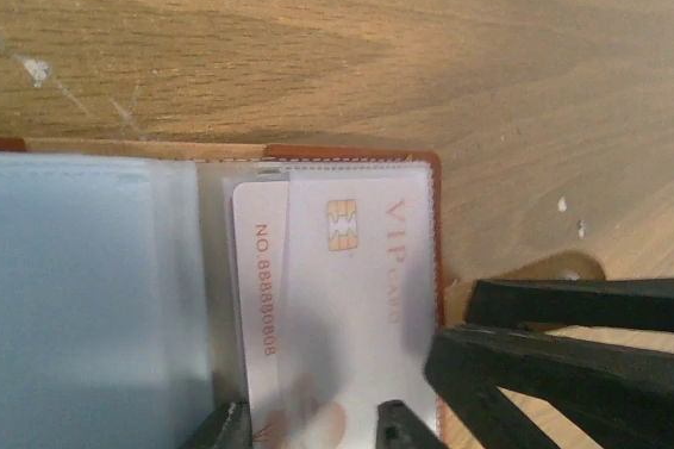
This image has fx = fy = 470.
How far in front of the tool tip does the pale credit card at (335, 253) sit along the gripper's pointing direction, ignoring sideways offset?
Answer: About 0.022 m.
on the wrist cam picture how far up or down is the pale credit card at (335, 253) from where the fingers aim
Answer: Up 0.030 m.
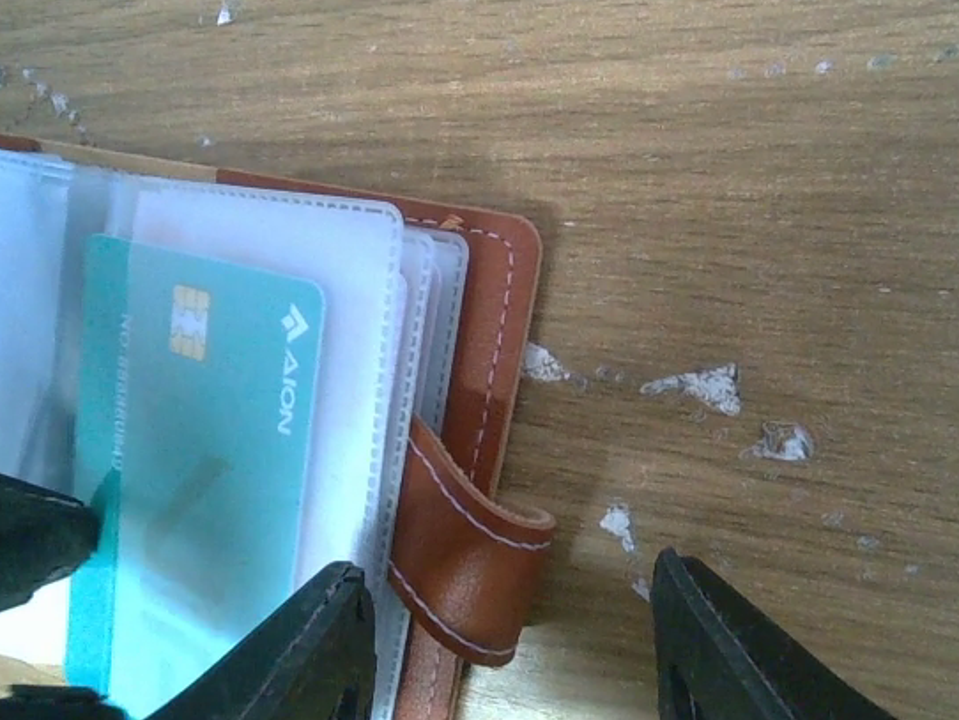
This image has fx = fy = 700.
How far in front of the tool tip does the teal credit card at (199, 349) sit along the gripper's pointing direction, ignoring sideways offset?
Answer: About 0.024 m.
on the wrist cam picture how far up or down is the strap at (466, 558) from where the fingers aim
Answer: Up 0.007 m.
